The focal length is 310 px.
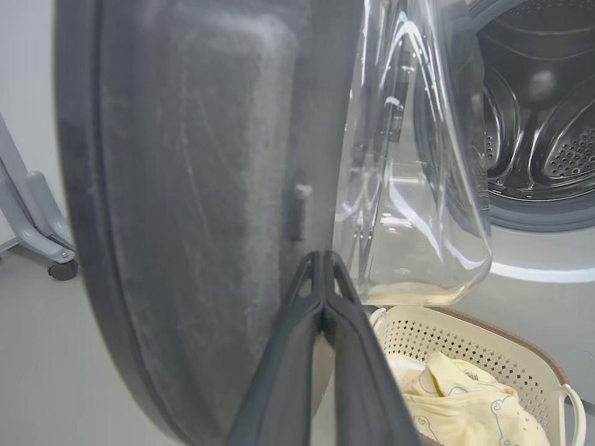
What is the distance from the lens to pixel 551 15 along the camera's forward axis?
0.51 meters

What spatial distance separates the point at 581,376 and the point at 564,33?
0.62 m

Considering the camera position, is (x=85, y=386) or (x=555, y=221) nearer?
(x=555, y=221)

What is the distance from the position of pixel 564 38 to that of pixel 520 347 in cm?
57.7

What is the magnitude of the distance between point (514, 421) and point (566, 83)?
0.62 m

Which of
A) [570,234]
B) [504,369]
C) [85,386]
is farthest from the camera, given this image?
[85,386]

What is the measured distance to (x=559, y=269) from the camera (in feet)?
1.38

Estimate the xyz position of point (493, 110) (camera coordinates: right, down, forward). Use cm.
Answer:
(44.4, -25.6, 65.0)

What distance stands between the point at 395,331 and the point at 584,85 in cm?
60.9

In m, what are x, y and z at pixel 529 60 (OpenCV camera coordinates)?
(0.475, -0.335, 0.570)

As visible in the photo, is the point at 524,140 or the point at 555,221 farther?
the point at 524,140

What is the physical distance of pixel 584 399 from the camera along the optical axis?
18.89 inches

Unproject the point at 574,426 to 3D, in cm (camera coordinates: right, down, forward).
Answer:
(35.0, 26.0, 35.0)

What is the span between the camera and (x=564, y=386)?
1.283 feet

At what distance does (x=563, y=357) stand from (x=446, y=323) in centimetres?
19.2

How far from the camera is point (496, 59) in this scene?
0.60 metres

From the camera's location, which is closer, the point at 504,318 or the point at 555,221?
the point at 555,221

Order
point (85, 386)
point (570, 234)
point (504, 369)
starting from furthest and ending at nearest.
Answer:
1. point (85, 386)
2. point (504, 369)
3. point (570, 234)

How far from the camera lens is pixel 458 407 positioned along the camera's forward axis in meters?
0.41

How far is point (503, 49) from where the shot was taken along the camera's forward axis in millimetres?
588

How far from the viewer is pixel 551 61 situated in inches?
21.56

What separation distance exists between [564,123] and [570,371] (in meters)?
0.49

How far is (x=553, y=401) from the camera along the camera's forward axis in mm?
399
